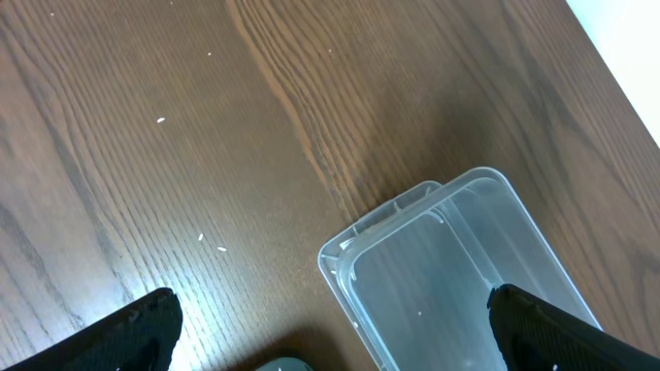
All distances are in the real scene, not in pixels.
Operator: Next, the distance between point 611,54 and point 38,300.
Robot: Close to 616 mm.
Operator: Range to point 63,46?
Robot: That's 302 mm.
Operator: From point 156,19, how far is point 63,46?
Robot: Best guess: 85 mm.
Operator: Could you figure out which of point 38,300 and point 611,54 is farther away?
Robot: Point 611,54, it's more distant.
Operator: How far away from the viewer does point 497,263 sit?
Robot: Point 497,263 sits about 323 mm away.
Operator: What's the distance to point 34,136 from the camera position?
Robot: Around 288 mm.
